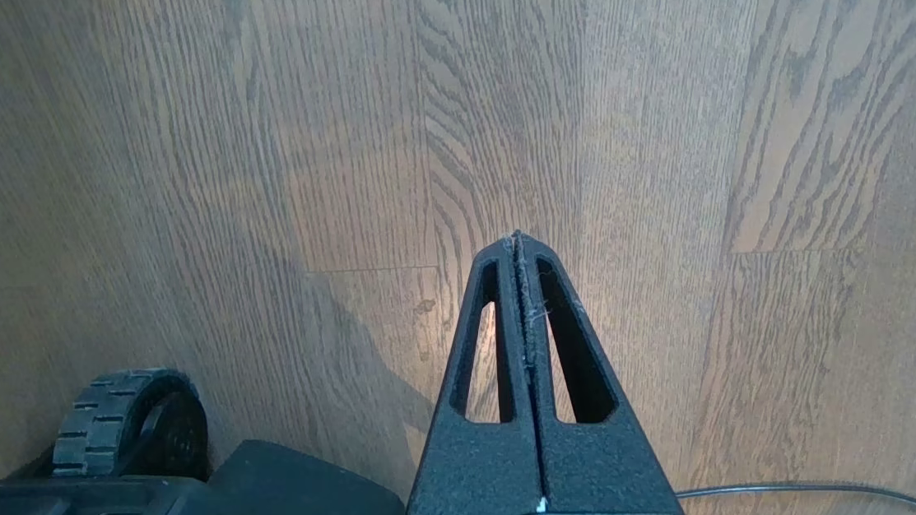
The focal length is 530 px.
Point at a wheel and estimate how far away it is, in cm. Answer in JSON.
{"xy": [138, 401], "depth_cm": 45.0}
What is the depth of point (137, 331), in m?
0.515
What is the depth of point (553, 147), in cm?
43.0
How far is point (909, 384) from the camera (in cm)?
51.7
